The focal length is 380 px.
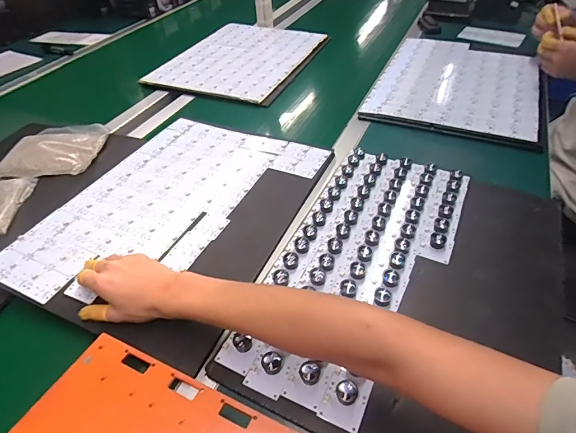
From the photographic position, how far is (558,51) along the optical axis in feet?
2.624

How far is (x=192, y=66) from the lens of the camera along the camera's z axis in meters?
1.056

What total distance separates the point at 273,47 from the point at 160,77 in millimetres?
356

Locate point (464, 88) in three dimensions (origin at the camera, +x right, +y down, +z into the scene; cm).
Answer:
(40.0, -29.0, 86.1)

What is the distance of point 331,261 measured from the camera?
539 mm

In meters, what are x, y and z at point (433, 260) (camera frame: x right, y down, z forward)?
(0.207, 0.063, 0.540)

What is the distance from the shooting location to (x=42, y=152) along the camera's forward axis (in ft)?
2.426

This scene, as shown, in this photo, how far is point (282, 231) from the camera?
58.8 centimetres

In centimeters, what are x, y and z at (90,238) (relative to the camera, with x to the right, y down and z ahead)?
(-30.3, 3.4, 58.6)

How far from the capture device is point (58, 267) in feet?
1.791

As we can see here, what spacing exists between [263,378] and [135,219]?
13.46 inches

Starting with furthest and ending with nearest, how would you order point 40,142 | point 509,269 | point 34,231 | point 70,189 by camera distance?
point 40,142, point 70,189, point 34,231, point 509,269

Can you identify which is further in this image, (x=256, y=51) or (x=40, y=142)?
(x=256, y=51)

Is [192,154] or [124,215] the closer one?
[124,215]

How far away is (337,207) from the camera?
62.6 centimetres

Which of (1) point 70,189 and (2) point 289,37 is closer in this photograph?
(1) point 70,189

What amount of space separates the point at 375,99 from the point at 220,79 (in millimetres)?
410

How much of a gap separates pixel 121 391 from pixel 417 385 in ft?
0.912

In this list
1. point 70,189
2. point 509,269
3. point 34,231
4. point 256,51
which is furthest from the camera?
point 256,51

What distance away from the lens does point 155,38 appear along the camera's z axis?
1468 millimetres

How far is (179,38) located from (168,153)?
1121 mm

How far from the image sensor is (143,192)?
2.176 feet

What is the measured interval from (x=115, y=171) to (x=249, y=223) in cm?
29.8
